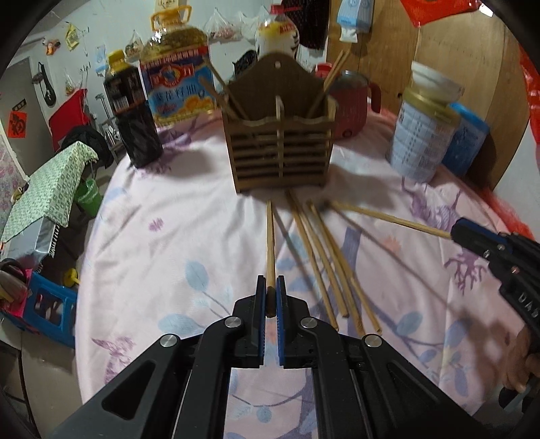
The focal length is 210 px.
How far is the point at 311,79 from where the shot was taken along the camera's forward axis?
23.0 centimetres

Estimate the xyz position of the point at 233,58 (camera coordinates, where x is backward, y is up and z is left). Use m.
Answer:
(-1.701, 1.906, 0.423)

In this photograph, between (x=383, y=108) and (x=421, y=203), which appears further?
(x=383, y=108)

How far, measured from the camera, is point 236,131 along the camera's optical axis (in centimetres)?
23.1

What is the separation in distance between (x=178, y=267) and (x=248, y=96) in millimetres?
245

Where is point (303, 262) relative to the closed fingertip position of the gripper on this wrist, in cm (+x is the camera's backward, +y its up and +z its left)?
(-11.5, -0.4, -3.9)

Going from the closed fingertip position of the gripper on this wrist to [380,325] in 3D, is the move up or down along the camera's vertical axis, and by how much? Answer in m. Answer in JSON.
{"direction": "down", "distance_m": 0.073}

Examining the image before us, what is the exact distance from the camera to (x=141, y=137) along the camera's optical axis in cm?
32.7

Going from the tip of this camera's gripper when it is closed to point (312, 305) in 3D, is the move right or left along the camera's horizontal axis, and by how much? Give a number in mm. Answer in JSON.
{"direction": "right", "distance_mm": 45}

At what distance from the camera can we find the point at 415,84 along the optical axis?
0.801ft

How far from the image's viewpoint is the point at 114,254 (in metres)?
0.243

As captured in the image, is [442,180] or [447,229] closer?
[447,229]

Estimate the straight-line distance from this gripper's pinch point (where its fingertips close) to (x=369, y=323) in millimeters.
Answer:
146

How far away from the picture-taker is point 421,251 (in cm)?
24.9

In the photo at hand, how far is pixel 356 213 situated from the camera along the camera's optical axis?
290mm

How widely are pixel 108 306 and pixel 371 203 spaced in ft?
1.351

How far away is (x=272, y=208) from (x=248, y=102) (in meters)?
0.157

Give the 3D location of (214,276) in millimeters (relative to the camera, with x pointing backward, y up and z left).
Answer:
(-234, -54, 66)

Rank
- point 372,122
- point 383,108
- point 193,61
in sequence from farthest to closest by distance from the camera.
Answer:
point 383,108, point 372,122, point 193,61

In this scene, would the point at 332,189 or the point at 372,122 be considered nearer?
the point at 332,189

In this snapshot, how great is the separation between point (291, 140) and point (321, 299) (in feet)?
0.647

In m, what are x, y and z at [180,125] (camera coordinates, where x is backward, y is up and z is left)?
(-0.407, 0.243, 0.212)

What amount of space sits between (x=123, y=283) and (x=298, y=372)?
24.0 cm

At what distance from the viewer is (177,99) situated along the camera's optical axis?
0.355m

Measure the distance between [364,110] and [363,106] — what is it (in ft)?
0.036

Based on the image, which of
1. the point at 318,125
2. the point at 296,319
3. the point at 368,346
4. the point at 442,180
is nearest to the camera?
the point at 368,346

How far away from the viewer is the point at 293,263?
24.4 cm
